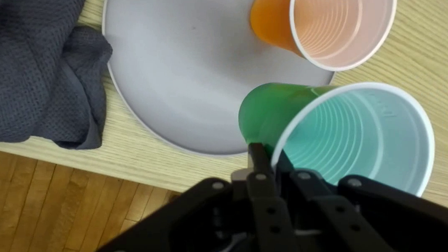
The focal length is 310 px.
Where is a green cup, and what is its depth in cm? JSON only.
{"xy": [333, 134], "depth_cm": 22.4}
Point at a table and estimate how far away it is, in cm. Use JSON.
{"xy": [127, 155], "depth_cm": 35.8}
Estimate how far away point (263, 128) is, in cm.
18.0
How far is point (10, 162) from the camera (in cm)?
125.6
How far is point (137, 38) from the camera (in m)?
0.313
